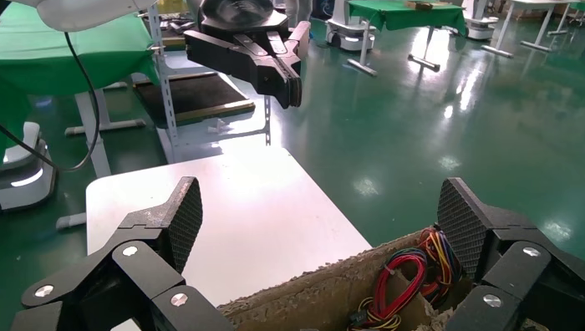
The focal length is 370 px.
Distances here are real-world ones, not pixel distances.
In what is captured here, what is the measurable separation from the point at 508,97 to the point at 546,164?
1.257 metres

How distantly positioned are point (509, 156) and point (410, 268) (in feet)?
8.744

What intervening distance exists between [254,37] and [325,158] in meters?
2.173

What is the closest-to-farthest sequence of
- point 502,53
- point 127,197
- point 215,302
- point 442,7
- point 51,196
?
point 215,302
point 127,197
point 51,196
point 442,7
point 502,53

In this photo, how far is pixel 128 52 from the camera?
1339 mm

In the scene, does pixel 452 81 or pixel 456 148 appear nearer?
pixel 456 148

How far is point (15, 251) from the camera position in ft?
5.320

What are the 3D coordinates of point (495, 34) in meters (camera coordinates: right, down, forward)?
(3.346, -2.160, 5.941)

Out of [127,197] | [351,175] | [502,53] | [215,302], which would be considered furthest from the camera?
[502,53]

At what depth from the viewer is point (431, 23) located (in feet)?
12.557

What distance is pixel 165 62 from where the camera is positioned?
4.929ft

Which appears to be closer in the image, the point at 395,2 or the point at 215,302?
the point at 215,302

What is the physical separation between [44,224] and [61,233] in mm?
129

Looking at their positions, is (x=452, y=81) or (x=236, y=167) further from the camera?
(x=452, y=81)

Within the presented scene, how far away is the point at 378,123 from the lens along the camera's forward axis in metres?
3.006

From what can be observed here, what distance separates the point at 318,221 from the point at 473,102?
3.148 m

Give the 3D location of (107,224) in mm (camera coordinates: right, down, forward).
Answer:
(-441, 141, 869)

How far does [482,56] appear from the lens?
15.663ft

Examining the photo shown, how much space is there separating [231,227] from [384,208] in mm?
1385

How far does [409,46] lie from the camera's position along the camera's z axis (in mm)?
5043

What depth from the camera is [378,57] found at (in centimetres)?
454.4

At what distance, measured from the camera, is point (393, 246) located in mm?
463

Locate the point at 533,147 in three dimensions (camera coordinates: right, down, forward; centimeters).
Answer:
(189.2, -14.1, 281.9)
